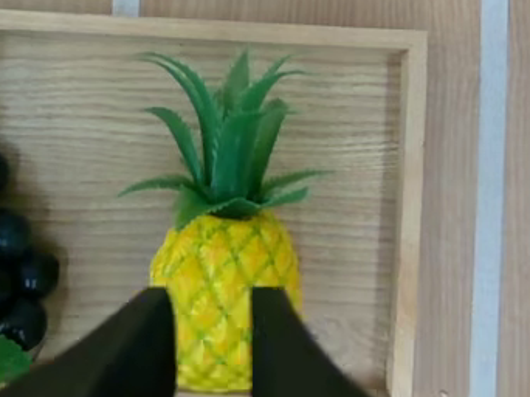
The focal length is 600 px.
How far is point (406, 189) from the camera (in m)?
0.24
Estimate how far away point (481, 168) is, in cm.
26.8
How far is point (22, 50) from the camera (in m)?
0.26
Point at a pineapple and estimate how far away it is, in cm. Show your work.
Position in the image: (227, 245)
Edges: (191, 390), (239, 55)
Span in pixels = √((239 − 191)² + (390 − 55)²) = 338 px
Physical span ≈ 12.4 cm
Distance = focal length × physical span / span in pixels = 600 × 12.4 / 338 = 22.0 cm
